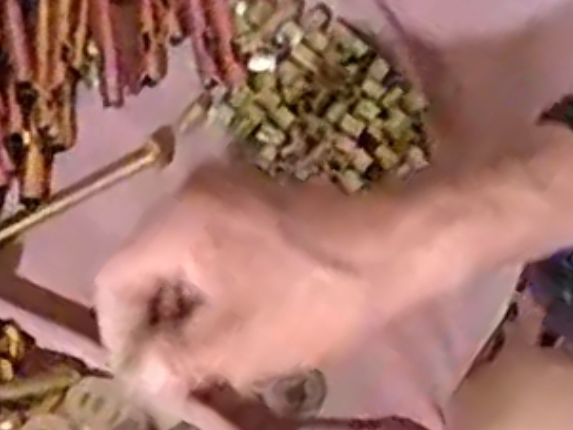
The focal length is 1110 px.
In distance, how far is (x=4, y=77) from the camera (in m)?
0.585

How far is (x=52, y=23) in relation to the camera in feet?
1.970

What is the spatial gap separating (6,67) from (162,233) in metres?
0.219

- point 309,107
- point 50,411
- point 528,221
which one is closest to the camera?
point 528,221

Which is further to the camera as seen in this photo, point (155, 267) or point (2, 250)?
point (2, 250)

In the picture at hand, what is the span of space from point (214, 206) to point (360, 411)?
157 millimetres

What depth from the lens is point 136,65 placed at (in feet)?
1.967

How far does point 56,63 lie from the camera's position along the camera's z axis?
1.883 ft

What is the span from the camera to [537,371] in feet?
1.562

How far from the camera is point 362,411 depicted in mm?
513

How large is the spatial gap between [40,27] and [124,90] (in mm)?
57

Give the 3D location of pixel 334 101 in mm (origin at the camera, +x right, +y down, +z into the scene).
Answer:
(25, -58, 575)

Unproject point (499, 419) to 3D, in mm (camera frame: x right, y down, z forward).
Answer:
(93, 89, 479)

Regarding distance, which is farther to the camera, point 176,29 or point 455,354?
point 176,29

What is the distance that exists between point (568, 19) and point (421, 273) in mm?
285

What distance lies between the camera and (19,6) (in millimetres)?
607

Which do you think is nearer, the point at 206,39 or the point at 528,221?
the point at 528,221

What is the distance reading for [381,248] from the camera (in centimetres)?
39.4

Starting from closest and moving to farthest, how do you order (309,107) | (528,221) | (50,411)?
(528,221) < (50,411) < (309,107)

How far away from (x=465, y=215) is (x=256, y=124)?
0.205 metres

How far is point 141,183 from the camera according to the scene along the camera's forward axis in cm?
57.3

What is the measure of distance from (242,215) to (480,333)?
173mm

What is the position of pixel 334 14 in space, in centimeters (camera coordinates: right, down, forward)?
(2.6, -10.9, 60.6)
